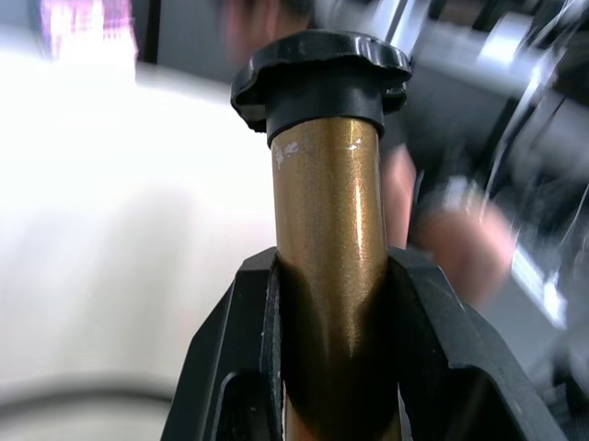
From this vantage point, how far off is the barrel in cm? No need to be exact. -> 8
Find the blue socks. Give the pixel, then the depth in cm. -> No blue socks in view.
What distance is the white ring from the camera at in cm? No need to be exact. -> No white ring visible.
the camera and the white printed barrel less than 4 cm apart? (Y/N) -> Not visible.
